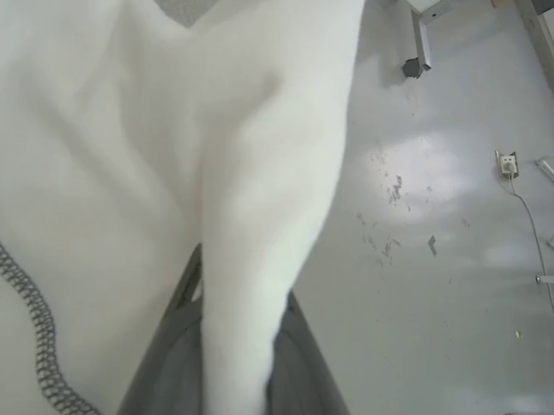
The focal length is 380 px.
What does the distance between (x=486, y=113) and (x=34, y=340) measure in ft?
6.302

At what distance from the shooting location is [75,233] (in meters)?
0.121

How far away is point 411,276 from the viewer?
1.088 m

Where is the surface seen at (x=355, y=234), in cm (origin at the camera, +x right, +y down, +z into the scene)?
(18.5, 6.8, 95.9)

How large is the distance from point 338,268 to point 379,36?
75.4cm

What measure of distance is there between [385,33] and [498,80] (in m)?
0.950

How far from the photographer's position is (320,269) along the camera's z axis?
84.9 cm

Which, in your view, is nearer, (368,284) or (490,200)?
(368,284)

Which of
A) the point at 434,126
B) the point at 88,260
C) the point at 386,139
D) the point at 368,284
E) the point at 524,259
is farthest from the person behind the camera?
the point at 524,259

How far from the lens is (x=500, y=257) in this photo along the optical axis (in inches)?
59.35

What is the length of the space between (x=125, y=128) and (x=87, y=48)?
0.118 feet

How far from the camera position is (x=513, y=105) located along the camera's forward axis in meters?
1.979

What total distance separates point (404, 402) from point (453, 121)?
3.284 feet

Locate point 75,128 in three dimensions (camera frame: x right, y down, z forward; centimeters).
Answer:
(-6.9, -2.7, 12.4)

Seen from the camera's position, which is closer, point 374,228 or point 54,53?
point 54,53

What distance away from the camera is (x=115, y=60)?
13.1 cm

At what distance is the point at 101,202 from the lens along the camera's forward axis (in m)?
0.123

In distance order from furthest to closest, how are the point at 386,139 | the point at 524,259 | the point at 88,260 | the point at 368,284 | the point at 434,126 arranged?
the point at 524,259, the point at 434,126, the point at 386,139, the point at 368,284, the point at 88,260

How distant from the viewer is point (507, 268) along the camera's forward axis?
1.535 m

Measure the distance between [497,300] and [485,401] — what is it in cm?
35.9

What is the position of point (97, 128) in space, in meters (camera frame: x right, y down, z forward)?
(-0.062, -0.027, 0.125)

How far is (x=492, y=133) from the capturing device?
5.671 feet
